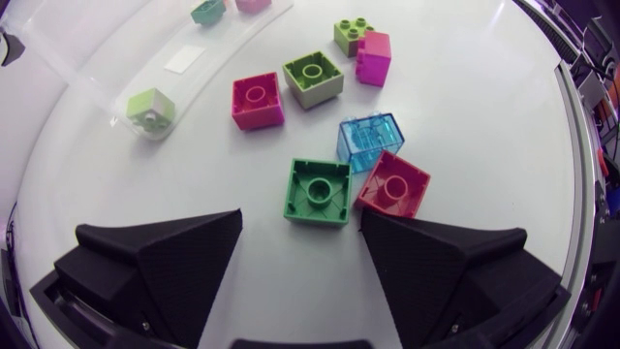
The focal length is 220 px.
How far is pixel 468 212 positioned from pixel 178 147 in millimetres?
217

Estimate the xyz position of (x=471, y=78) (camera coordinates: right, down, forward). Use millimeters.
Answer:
(169, -79, 159)

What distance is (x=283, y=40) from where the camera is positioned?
0.192m

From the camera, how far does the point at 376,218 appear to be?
93mm

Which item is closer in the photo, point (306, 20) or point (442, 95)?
point (442, 95)

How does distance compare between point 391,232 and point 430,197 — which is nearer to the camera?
point 391,232

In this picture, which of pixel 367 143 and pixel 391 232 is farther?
pixel 367 143

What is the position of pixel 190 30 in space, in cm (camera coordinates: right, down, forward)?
(-14.5, -16.8, 22.7)

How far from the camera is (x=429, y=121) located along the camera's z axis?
0.469 ft

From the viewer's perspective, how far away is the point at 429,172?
5.04 inches

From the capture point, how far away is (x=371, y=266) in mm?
110

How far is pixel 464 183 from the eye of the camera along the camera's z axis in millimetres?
122

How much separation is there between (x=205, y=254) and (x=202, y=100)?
5.51 inches

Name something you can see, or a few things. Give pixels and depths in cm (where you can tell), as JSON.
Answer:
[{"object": "red brick", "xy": [392, 187], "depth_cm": 11.4}, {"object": "clear blue brick", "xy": [370, 142]}, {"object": "green brick", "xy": [319, 190], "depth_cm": 11.4}]

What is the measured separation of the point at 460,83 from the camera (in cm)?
15.6

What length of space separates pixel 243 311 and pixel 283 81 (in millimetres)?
166

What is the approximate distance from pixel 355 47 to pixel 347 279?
0.563ft

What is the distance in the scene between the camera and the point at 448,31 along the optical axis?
19.0 cm
